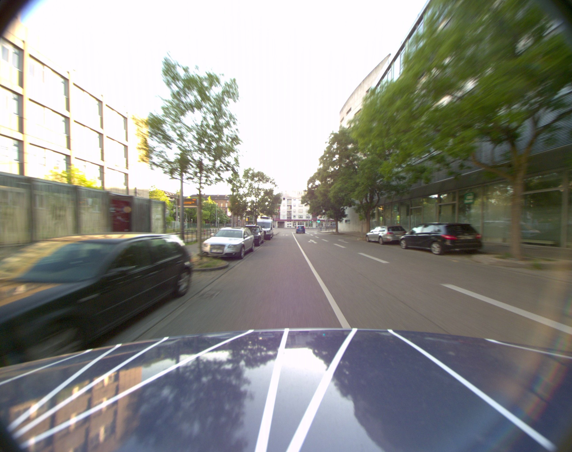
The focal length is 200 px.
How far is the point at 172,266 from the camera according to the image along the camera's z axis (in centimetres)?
410

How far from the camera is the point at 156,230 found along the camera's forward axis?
10930 millimetres

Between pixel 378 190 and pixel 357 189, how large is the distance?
2.78m

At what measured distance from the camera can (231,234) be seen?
10442 mm

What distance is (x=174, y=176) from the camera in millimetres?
6727

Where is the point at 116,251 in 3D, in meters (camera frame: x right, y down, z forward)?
(-2.62, 0.36, 3.08)

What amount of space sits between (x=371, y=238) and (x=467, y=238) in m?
8.05

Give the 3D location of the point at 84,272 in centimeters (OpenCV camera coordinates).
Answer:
(-306, 66, 303)

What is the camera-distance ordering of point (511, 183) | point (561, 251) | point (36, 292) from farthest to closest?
point (561, 251), point (511, 183), point (36, 292)

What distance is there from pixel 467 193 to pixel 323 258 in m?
12.4

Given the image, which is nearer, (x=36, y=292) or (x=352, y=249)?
(x=36, y=292)

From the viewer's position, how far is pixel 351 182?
1674 centimetres

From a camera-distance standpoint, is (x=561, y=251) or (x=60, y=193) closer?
(x=60, y=193)

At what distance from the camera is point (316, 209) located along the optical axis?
3045cm

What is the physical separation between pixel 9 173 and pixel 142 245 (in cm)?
2962

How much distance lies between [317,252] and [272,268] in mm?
5209

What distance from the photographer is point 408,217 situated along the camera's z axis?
2286cm

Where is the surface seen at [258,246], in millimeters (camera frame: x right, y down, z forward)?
(-2258, 1450, 15643)

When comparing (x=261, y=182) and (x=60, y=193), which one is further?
(x=261, y=182)

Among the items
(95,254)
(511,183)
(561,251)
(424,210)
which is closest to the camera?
(95,254)

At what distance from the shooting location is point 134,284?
120 inches

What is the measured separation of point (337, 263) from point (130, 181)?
3975 cm

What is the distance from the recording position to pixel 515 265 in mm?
6759
